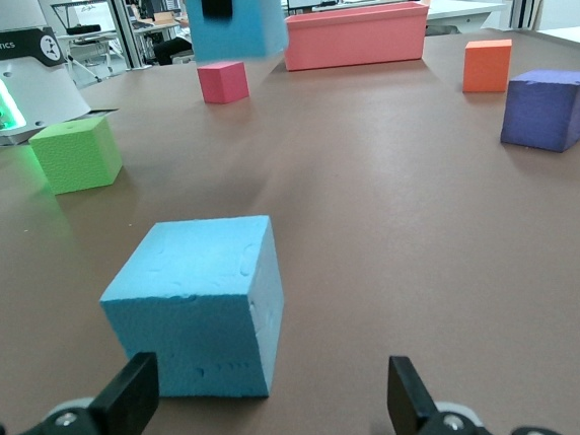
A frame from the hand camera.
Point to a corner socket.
I can't tell, because I don't see any corner socket.
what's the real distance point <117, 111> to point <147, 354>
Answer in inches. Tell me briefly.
Approximately 28.5 inches.
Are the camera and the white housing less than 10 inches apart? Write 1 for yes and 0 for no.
0
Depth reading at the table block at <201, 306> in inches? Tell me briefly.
Around 5.9 inches.
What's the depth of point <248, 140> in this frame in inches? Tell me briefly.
Close to 19.9 inches.
